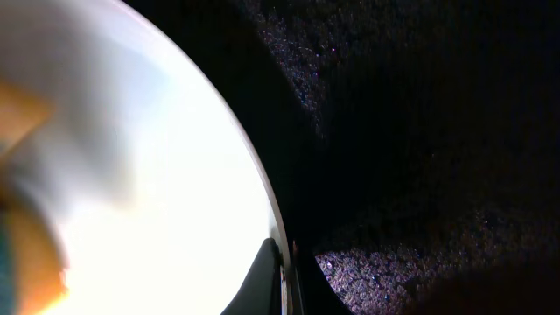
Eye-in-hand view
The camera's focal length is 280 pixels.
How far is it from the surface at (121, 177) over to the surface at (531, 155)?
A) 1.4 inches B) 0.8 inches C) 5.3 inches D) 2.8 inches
C) 5.3 inches
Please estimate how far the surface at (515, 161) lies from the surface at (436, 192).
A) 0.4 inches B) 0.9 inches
B) 0.9 inches
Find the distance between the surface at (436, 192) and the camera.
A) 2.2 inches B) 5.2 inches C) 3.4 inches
C) 3.4 inches
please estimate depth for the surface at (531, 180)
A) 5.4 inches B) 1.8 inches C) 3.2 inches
C) 3.2 inches
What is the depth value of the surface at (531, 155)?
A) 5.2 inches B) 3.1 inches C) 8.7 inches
B) 3.1 inches
